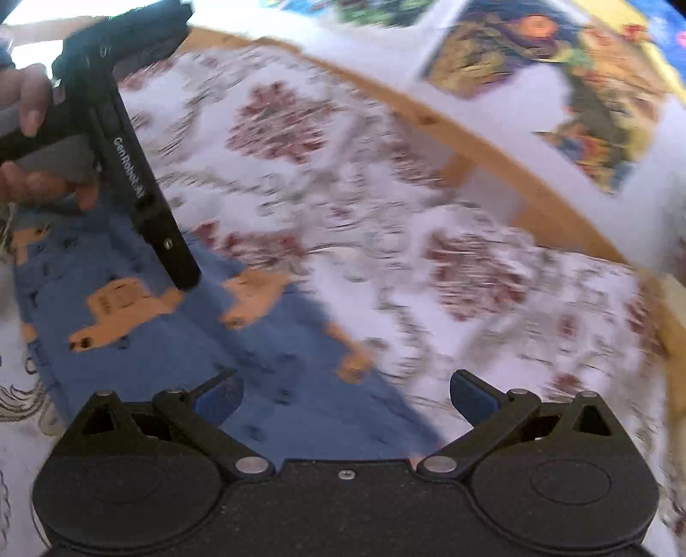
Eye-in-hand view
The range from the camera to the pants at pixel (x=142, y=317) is 19.4 cm.
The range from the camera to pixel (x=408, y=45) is 56.6 cm.
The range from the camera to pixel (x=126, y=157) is 12.2 cm.
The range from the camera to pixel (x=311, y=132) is 44.5 cm.
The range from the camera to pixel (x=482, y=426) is 6.9 cm.
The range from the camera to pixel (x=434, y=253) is 40.7 cm.
